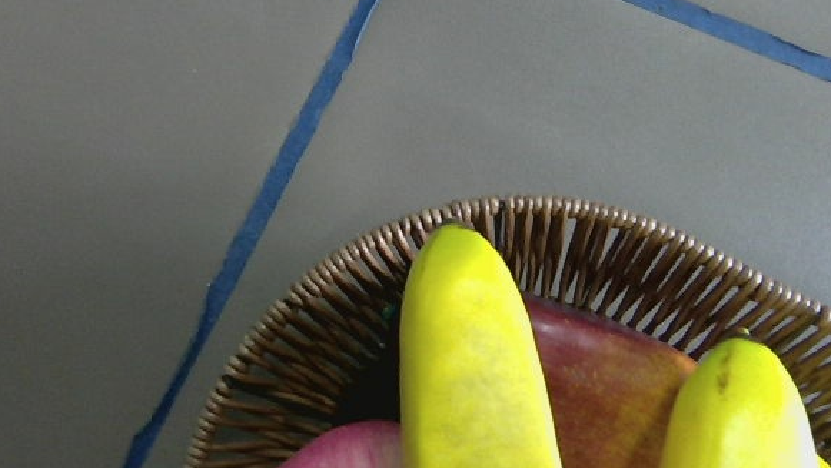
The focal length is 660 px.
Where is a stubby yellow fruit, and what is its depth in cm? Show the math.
Pixel: (482, 457)
Edge pixels: (402, 399), (544, 382)
Span in the image = √((544 - 402)² + (399 - 382)²) = 143 px
Actual span ≈ 3.7 cm
Depth = focal length × actual span / span in the image = 660 × 3.7 / 143 = 17.1 cm
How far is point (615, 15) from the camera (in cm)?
28.3
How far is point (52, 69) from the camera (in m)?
0.30
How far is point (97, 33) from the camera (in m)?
0.30
